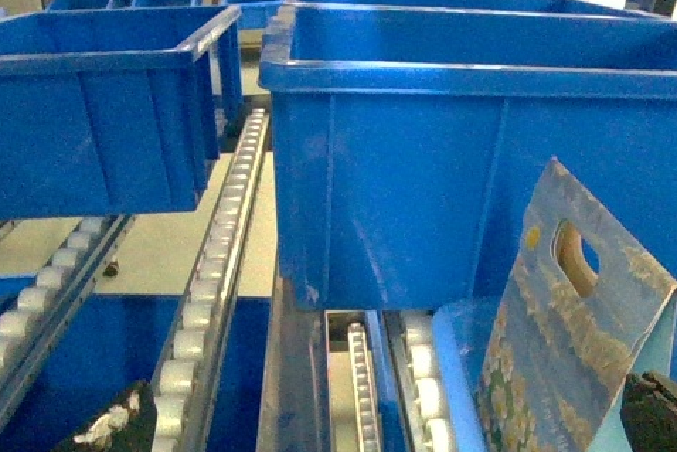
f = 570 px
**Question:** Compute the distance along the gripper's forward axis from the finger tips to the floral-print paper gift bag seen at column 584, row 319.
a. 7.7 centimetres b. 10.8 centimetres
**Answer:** b. 10.8 centimetres

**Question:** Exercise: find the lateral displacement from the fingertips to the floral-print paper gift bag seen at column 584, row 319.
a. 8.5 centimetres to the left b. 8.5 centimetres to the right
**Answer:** b. 8.5 centimetres to the right

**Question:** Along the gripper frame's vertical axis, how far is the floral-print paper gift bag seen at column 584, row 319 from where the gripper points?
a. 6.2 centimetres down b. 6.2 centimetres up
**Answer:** a. 6.2 centimetres down

